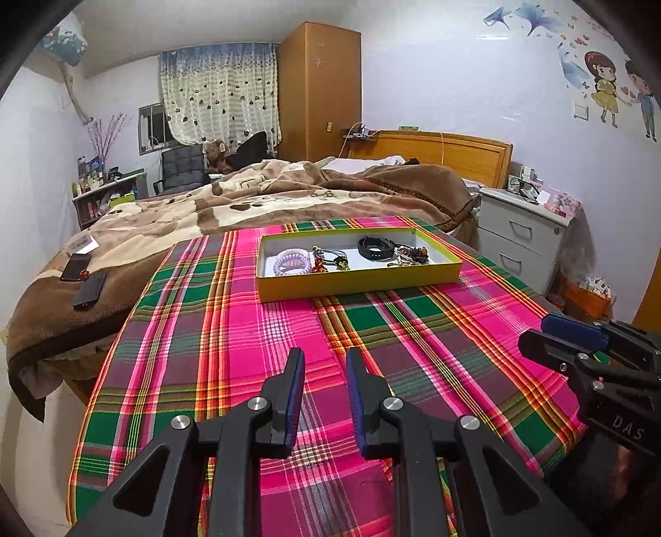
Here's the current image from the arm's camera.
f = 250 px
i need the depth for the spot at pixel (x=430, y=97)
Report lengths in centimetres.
Close to 127.7 centimetres.
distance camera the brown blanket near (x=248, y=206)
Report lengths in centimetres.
87.7 centimetres.
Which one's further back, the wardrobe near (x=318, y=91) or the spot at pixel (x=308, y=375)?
That would be the wardrobe near (x=318, y=91).
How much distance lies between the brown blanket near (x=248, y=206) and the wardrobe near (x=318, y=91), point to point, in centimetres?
Close to 159.9 centimetres.
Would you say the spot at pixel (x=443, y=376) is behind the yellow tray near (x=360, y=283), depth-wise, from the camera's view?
No
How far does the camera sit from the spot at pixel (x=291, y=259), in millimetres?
I'd estimate 365 millimetres.
